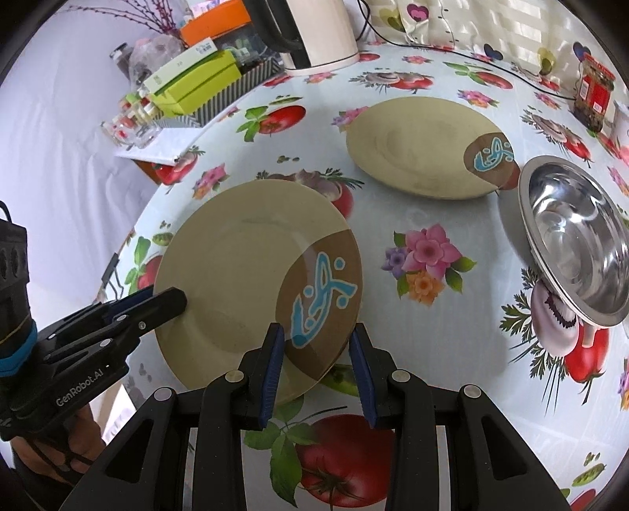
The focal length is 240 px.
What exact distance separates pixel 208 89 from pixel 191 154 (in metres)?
0.18

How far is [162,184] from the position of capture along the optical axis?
0.30 metres

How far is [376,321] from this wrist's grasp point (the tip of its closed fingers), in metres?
0.04

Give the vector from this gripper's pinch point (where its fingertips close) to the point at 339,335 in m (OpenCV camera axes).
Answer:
(0.011, -0.004, -0.015)

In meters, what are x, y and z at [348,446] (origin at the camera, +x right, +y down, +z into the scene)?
(0.020, 0.104, 0.112)

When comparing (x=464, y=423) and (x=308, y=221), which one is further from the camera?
(x=308, y=221)

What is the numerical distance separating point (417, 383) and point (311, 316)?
6.8cm

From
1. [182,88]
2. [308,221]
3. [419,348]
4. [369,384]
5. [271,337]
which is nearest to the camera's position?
[369,384]

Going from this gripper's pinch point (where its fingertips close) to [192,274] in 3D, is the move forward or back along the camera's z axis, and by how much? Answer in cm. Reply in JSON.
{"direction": "forward", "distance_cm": 3.2}

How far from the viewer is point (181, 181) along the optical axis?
0.923ft

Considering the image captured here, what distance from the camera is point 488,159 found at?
0.468ft

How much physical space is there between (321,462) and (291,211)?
16.0 centimetres

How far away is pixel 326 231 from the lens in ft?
0.45

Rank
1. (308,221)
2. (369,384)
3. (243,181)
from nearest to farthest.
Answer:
(369,384) < (308,221) < (243,181)

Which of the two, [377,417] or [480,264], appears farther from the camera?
[480,264]

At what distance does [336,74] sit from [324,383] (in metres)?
0.41

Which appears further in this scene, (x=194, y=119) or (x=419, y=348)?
(x=194, y=119)

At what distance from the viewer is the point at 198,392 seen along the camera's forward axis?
71 mm

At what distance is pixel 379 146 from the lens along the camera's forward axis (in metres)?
0.18

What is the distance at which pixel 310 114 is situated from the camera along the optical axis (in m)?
0.25

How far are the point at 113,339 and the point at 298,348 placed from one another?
0.10m

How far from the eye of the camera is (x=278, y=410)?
0.13 metres

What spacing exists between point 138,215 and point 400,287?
1144 millimetres

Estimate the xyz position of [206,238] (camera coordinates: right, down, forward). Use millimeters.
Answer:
(-80, -22, 167)

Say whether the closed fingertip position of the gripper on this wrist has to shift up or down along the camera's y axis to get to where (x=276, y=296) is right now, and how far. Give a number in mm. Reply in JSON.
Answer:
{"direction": "up", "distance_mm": 19}

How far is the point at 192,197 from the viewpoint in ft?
0.83

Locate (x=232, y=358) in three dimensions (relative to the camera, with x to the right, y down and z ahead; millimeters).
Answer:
(-50, 56, 136)
